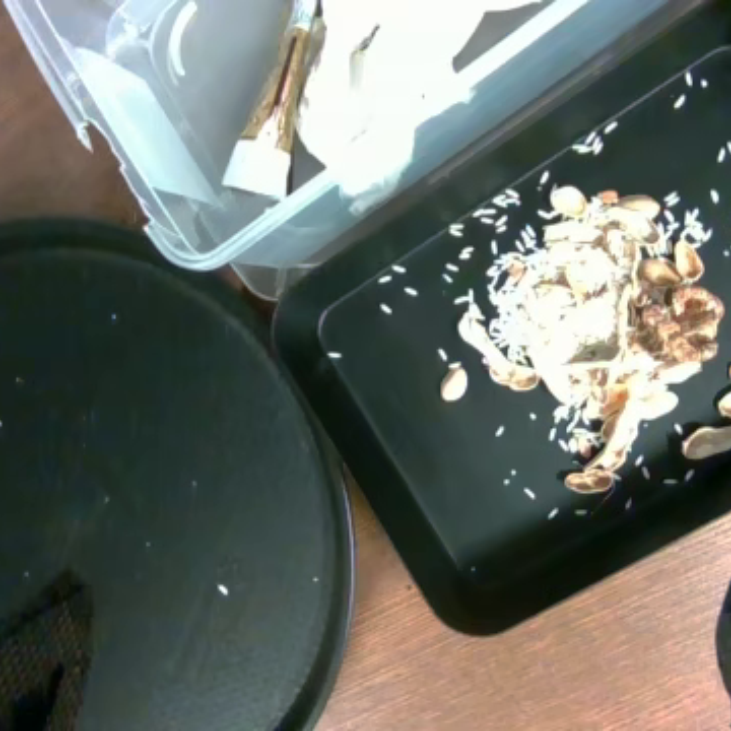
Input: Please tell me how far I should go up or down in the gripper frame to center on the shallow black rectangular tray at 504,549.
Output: Shift 6.0 inches down.
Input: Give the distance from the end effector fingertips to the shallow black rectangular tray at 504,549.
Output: Distance is 9.9 inches.
